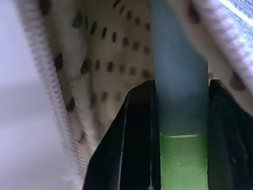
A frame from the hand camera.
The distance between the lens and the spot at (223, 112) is eight centimetres.
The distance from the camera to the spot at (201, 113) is eight centimetres.
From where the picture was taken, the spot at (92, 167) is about seven centimetres away.
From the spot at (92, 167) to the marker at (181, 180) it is four centimetres.
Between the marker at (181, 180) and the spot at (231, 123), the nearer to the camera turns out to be the spot at (231, 123).
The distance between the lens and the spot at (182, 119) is eight centimetres.
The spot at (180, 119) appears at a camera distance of eight centimetres.
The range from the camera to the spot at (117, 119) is eight centimetres.
